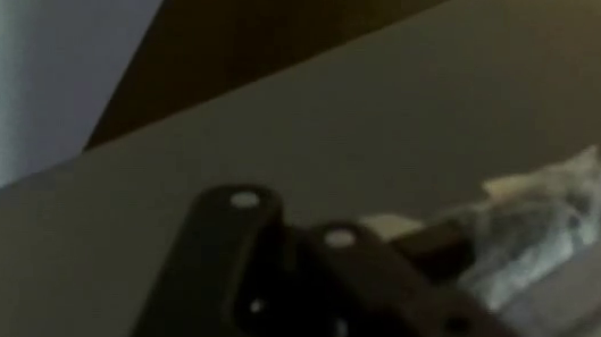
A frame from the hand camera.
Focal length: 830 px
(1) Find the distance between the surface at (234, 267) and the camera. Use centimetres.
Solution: 11.3
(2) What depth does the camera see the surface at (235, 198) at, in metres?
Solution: 0.131
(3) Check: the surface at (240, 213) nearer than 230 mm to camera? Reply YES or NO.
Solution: YES
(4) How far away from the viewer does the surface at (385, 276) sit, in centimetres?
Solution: 10.8
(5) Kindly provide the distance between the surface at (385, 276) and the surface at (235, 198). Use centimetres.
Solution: 3.2
